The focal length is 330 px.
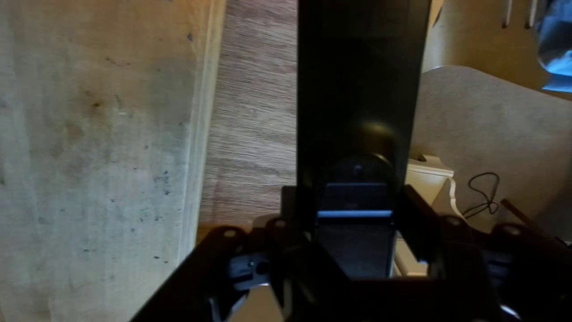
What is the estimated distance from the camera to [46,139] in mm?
275

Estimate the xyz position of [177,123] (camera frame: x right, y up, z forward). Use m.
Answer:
(-0.095, 0.034, 0.282)

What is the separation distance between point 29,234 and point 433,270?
0.37m

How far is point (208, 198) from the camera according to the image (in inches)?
18.16

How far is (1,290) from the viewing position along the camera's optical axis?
350mm

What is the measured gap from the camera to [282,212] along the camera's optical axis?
5.39 inches

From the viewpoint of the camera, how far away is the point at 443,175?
46.61 inches

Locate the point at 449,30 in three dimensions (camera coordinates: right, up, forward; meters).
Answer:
(0.295, 0.243, 0.600)

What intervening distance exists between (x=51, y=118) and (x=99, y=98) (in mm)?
45

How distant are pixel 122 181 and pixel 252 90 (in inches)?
6.92

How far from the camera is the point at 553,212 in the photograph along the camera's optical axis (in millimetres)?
1594

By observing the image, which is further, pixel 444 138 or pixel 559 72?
pixel 444 138

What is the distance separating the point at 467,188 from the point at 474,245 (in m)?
1.50

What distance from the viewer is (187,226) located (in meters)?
0.34

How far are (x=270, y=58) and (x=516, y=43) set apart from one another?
0.40 metres

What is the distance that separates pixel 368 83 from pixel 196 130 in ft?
0.64

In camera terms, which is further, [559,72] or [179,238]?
[559,72]

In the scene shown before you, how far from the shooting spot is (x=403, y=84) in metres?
0.13

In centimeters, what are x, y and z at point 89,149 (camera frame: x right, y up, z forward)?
(-17.2, 1.2, 28.4)

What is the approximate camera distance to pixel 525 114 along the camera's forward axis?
128.2 cm

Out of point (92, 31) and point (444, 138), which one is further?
point (444, 138)

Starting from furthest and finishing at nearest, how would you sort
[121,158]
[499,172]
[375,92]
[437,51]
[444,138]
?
[499,172]
[444,138]
[437,51]
[121,158]
[375,92]

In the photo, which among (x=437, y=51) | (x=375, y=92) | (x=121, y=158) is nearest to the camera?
(x=375, y=92)
